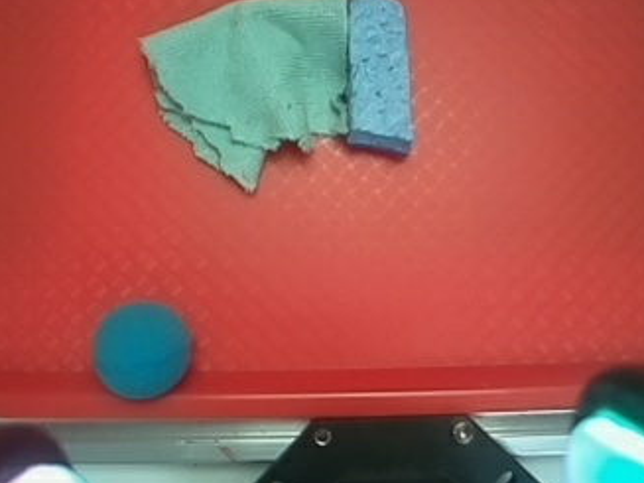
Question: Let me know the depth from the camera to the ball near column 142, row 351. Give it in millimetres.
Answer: 274 mm

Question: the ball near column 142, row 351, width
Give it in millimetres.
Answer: 42 mm

